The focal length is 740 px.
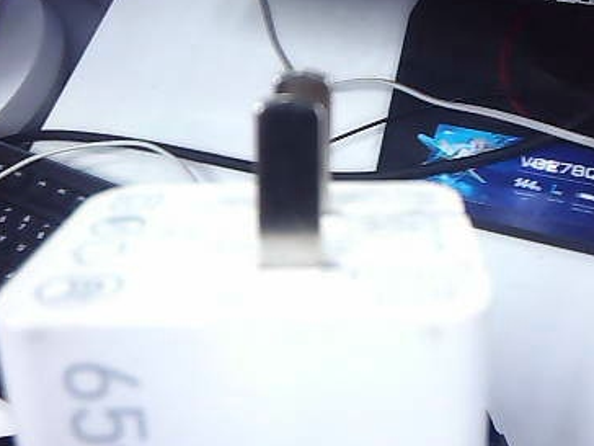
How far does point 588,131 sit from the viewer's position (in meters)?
0.447

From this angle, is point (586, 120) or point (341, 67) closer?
point (586, 120)

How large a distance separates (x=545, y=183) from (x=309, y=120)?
404 millimetres

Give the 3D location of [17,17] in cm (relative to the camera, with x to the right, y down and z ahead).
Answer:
(-24.8, -18.4, 67.3)

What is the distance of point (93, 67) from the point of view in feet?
2.032

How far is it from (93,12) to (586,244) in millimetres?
514

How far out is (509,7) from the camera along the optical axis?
0.499m

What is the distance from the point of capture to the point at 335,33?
555mm

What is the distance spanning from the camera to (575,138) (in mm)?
435

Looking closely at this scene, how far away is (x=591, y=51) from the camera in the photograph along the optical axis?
0.426 meters

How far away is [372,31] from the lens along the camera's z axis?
1.786 ft

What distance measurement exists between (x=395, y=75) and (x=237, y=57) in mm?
132

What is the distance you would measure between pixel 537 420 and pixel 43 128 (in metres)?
0.429

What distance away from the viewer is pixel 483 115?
0.474m

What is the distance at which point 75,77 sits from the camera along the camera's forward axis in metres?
0.620

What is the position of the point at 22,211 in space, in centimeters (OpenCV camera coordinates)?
(-19.7, -0.9, 55.5)

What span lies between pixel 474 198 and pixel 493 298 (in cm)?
6.4

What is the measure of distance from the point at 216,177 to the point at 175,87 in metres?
0.096

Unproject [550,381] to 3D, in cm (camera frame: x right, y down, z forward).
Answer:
(14.0, 8.8, 41.1)
